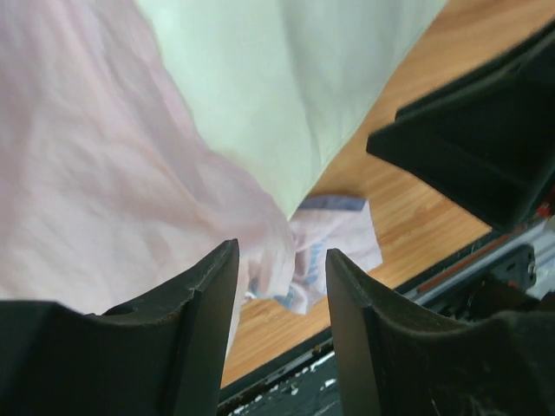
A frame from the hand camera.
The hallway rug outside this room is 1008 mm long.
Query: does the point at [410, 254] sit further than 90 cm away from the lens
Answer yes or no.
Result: No
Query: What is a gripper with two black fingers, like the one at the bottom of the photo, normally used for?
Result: Grasping and holding objects
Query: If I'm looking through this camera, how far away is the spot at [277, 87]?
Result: Roughly 20.7 cm
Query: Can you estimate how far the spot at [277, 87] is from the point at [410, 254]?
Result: Roughly 26.7 cm
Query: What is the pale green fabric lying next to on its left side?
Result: It is next to a pale pink fabric.
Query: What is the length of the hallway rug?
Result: 1008 mm
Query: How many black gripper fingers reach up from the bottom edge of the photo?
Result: There are two black gripper fingers.
